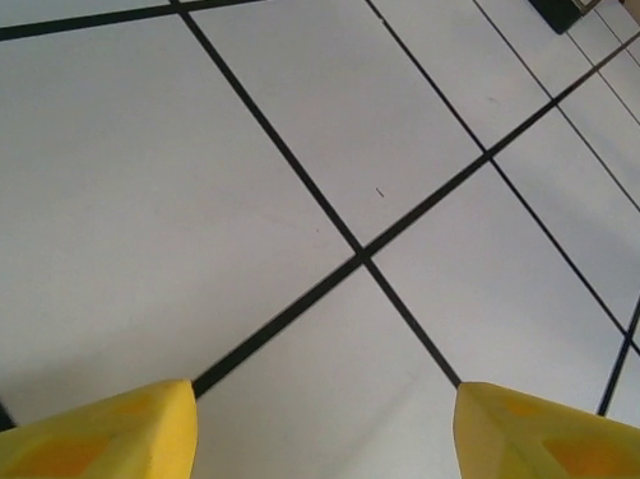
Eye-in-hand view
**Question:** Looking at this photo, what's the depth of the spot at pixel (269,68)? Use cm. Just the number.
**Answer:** 17.2

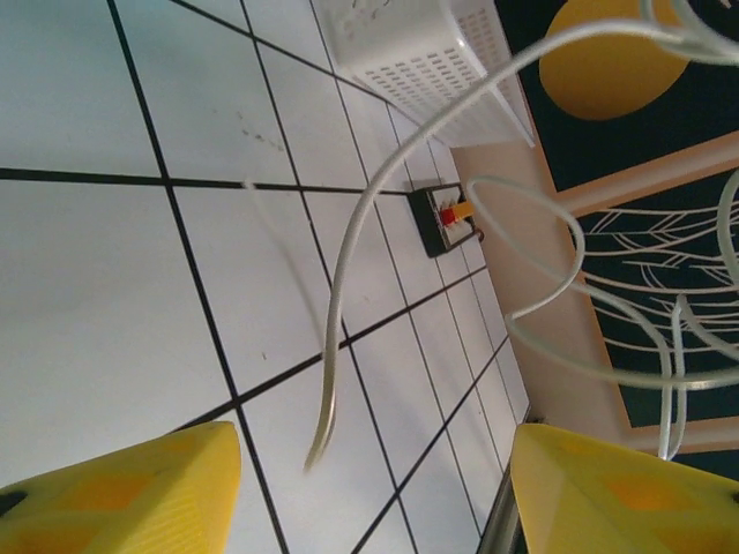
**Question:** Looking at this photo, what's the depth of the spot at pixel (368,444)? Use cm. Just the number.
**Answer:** 27.4

